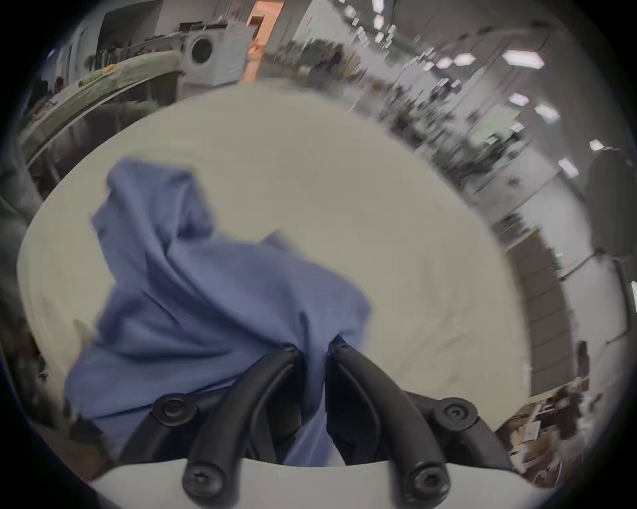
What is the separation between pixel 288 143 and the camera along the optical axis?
13.90 inches

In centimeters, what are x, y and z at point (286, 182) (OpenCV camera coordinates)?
(-5.1, -11.7, 28.5)

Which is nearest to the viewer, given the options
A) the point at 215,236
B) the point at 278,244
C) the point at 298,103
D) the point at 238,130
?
the point at 215,236

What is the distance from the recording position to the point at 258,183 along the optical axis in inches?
10.15

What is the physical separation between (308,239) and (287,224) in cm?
3.4

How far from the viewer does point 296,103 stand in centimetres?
53.5

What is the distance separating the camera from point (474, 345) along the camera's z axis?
317 millimetres

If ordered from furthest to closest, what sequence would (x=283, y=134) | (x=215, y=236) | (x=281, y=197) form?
1. (x=283, y=134)
2. (x=281, y=197)
3. (x=215, y=236)

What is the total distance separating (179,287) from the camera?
0.11 metres

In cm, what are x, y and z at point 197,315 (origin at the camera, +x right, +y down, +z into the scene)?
(-8.6, 4.3, 11.3)

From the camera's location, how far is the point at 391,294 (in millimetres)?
267

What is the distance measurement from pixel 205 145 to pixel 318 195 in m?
0.22

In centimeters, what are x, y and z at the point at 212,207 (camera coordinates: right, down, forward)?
(-12.4, -5.6, 19.5)

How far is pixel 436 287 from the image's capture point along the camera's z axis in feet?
1.10

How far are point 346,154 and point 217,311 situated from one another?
0.47 metres

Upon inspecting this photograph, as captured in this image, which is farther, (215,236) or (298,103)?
(298,103)

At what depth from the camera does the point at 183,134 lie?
244mm

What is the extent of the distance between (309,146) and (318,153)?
0.097 feet

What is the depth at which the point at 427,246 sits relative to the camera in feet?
1.31

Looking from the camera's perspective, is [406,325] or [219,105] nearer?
[406,325]

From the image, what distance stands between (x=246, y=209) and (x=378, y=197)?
0.955ft

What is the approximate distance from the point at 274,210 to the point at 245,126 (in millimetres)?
254

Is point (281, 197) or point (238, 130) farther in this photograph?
point (238, 130)
